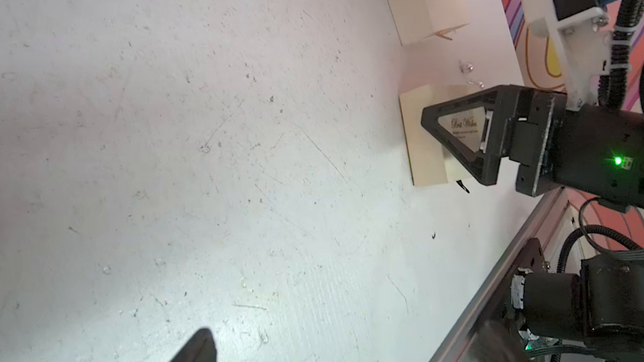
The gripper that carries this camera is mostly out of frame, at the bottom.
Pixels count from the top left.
Query: Estimate the distance between the fingertips and the earrings near (466, 68). Roughly is fine.
Result: about 404 millimeters
